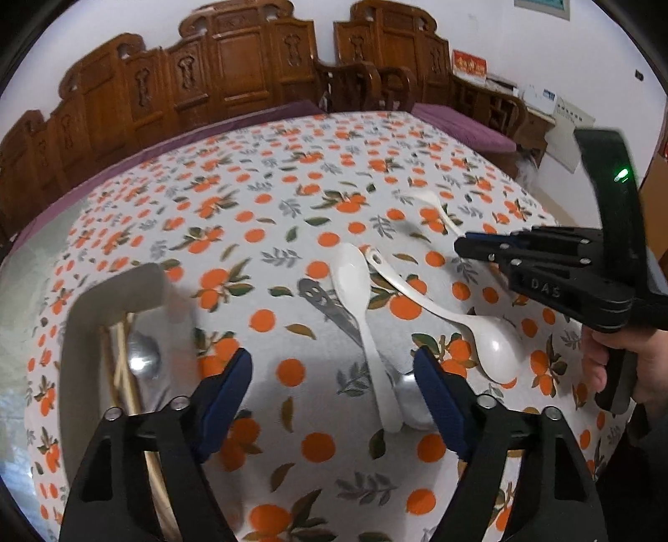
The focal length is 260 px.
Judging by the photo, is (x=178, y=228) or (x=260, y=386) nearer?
(x=260, y=386)

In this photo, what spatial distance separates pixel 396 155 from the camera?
1.268ft

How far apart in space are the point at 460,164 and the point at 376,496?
18.98 inches

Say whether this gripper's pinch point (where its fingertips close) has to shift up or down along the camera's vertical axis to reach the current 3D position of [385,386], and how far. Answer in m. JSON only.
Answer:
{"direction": "down", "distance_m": 0.038}

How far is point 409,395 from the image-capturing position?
6.40 inches

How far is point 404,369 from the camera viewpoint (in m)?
0.176

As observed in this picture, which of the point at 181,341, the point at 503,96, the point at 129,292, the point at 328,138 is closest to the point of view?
the point at 181,341

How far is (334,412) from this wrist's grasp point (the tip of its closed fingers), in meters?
0.058

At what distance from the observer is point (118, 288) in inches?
6.47

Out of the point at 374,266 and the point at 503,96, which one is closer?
the point at 374,266

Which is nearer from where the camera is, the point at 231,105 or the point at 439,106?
the point at 231,105

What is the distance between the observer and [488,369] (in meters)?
0.164

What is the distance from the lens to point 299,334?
7.59 inches

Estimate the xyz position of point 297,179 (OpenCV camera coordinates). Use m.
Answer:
(-0.049, -0.143, 0.329)

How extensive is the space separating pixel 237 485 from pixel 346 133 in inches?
21.41

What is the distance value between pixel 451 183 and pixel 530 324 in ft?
0.788

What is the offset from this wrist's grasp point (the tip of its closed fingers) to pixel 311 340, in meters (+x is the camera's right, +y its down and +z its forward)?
(-0.017, 0.008, 0.060)

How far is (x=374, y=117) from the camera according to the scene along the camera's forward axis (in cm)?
52.5

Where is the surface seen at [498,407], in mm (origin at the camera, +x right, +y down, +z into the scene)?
(55, 41, 65)

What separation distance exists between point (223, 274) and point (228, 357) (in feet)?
0.278

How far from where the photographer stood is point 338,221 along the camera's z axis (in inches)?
10.71

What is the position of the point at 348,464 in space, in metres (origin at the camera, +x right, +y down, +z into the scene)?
(0.010, 0.116, 0.135)

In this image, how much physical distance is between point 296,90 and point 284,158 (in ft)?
2.890

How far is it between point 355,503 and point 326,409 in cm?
7.1

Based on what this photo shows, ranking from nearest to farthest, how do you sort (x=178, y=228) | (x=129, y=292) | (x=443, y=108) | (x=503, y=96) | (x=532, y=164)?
1. (x=129, y=292)
2. (x=178, y=228)
3. (x=503, y=96)
4. (x=443, y=108)
5. (x=532, y=164)

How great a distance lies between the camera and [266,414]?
0.155 meters

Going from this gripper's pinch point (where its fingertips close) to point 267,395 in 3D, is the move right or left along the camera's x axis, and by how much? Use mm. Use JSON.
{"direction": "left", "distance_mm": 46}
